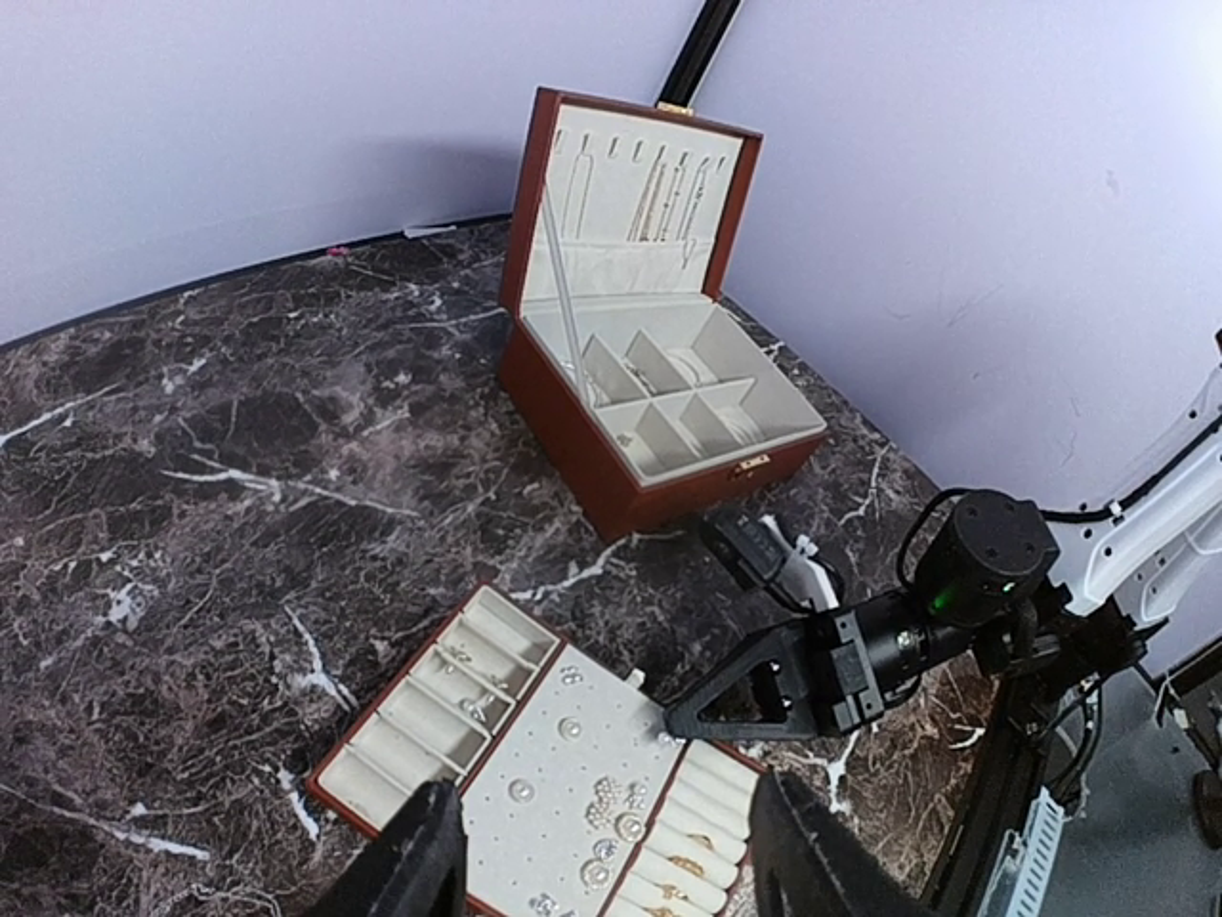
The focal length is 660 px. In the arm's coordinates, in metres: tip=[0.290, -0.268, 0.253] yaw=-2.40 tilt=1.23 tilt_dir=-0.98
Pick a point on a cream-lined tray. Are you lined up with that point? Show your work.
Cream-lined tray: pixel (596, 812)
Spot straight below the gripper: (413, 912)
Error right in the picture ≈ 0.084 m
Error up in the picture ≈ 0.059 m
Picture right, in the arm's axes = (cos(yaw), sin(yaw)) = (cos(-2.40), sin(-2.40)) = (-0.737, -0.675)
Picture up, in the arm's axes = (-sin(yaw), cos(yaw)) = (0.675, -0.737)
Move = error right × picture right + error up × picture up = 0.084 × (-0.737, -0.675) + 0.059 × (0.675, -0.737) = (-0.022, -0.100) m
New position = tip + move = (0.290, -0.268) + (-0.022, -0.100) = (0.268, -0.368) m
Distance to move = √((-0.022)² + (-0.100)²) = 0.102 m
Lined up (within 0.02 m)? 0.102 ≥ 0.02, so no
